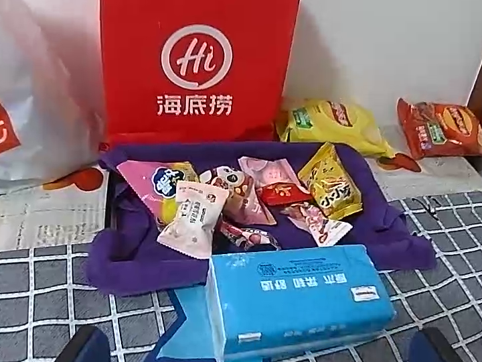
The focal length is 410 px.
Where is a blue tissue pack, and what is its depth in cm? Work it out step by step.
Pixel: (283, 302)
Endpoints: (292, 249), (306, 350)
Apparent size = √((306 − 292)² + (350 − 249)²) = 102 px
True size ≈ 9.2 cm
Distance from the camera = focal length × true size ÷ apparent size = 410 × 9.2 ÷ 102 = 37.0 cm
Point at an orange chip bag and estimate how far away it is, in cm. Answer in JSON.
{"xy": [435, 129], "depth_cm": 66.2}
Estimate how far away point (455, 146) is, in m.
0.668
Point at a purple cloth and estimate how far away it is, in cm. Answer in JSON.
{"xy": [126, 260], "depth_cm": 39.7}
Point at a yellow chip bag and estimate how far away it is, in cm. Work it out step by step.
Pixel: (324, 175)
Endpoints: (313, 155), (347, 216)
Apparent size = √((347 − 313)² + (216 − 155)²) = 70 px
True size ≈ 8.1 cm
Distance from the camera = focal length × true size ÷ apparent size = 410 × 8.1 ÷ 70 = 47.4 cm
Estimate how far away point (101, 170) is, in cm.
52.4
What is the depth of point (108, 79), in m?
0.448
